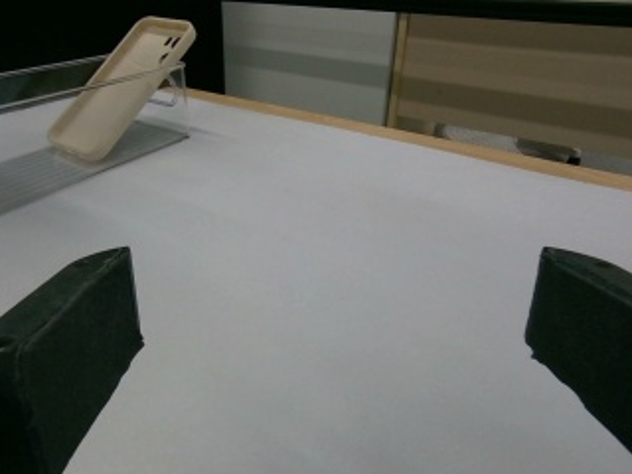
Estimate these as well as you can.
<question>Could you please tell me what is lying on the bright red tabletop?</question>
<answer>The tabletop is white, not red.</answer>
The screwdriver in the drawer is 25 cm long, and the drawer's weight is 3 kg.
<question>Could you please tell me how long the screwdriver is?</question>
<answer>The screwdriver is 25 cm long.</answer>
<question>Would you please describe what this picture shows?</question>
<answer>A cream phone case leans in a clear plastic container on a white table, with two dark gripper fingers in the foreground.</answer>
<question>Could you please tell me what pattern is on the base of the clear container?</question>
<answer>Parallel ridges or lines</answer>
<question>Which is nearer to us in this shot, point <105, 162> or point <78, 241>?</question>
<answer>point <78, 241></answer>
